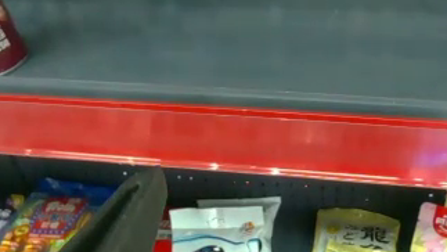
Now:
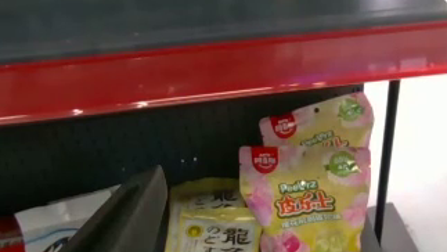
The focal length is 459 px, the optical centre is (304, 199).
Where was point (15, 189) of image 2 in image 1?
[172, 180]
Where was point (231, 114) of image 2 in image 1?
hidden
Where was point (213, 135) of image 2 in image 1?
hidden
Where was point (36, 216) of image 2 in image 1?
[187, 217]
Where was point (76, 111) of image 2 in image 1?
[310, 175]
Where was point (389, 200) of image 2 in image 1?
out of view
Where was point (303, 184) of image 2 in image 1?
out of view
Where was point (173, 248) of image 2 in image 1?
out of view
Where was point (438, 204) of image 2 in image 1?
out of view
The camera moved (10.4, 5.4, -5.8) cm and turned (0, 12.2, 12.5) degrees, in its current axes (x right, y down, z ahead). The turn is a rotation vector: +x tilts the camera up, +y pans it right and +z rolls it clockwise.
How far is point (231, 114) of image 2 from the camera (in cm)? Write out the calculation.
In image 1: hidden, so can't triangulate
Depth ≈ 76.4 cm
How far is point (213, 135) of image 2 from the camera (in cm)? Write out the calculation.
In image 1: hidden, so can't triangulate
Depth ≈ 78.2 cm
